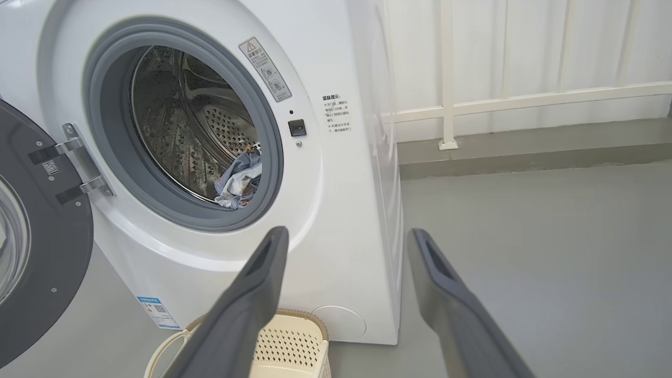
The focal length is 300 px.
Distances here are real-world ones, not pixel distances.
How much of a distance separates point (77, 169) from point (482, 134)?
124.0 cm

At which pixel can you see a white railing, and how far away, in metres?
(529, 97), 1.001 metres

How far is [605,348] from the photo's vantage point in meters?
0.481

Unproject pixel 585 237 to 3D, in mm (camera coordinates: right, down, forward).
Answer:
(616, 119, 721)

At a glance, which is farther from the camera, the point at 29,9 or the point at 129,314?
the point at 129,314

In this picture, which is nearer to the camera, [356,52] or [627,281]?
[356,52]

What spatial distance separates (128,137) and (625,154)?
1353 mm

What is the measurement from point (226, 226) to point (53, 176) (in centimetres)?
27.5

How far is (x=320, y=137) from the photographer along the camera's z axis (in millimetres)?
397

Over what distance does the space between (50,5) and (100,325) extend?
78.2cm

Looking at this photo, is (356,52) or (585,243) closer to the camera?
(356,52)

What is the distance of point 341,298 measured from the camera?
1.696 feet

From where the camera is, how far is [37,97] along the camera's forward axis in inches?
17.32

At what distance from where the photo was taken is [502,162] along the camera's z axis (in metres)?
1.026

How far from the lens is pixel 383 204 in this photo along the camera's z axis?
0.465 meters

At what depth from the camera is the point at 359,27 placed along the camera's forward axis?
335 mm

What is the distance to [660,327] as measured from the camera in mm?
486

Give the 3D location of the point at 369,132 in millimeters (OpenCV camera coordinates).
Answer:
(43, -72, 380)
